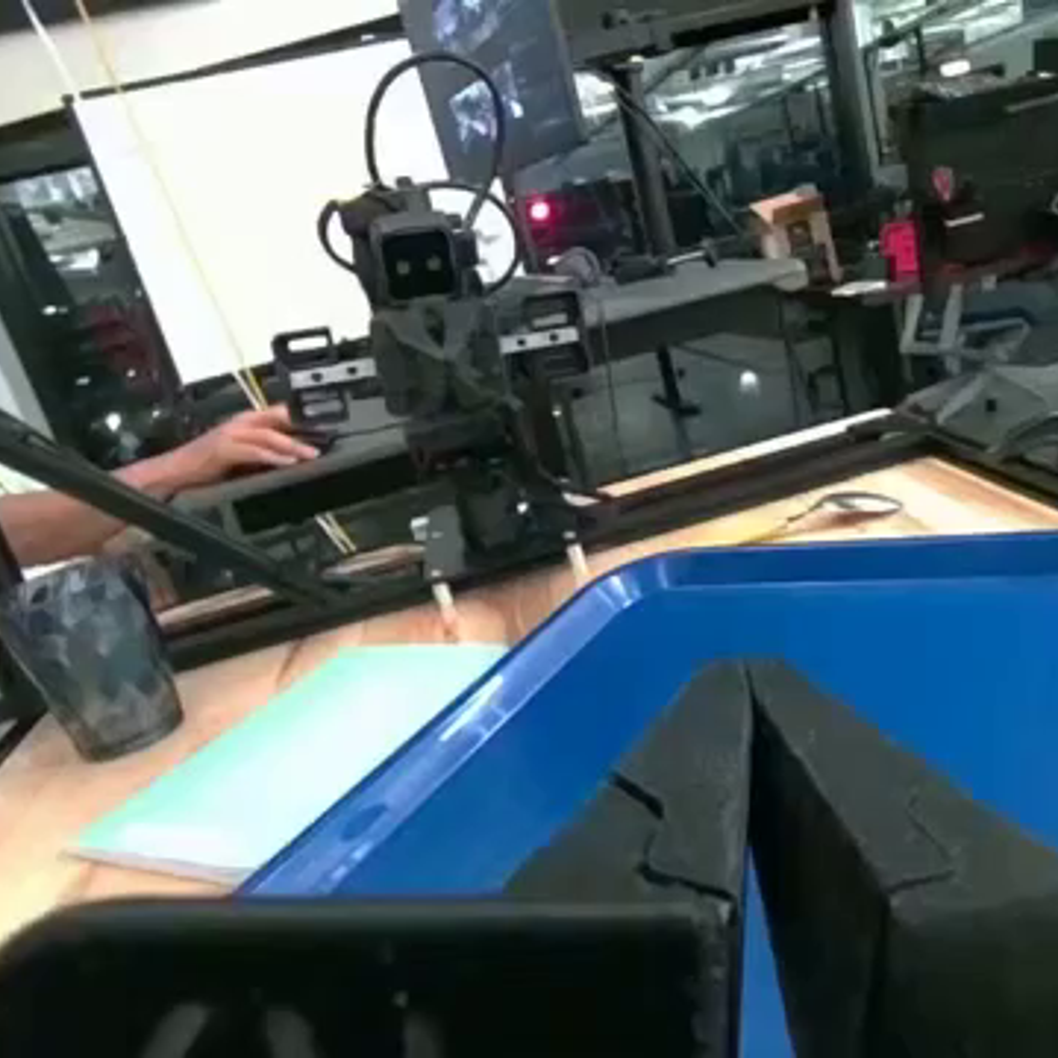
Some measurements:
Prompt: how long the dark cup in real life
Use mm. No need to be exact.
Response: roughly 120mm

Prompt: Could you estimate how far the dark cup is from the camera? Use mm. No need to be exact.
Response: roughly 567mm

